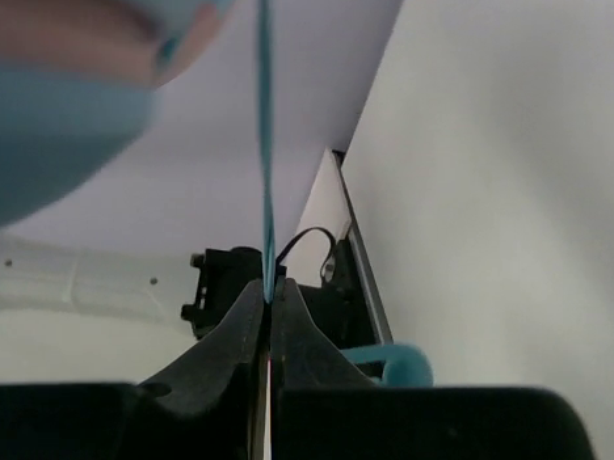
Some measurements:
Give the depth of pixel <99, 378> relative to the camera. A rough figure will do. approximately 973mm
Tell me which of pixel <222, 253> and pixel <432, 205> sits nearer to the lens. pixel <432, 205>
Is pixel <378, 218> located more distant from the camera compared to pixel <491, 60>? yes
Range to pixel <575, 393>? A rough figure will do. approximately 206mm
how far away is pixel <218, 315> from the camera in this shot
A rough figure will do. approximately 422mm
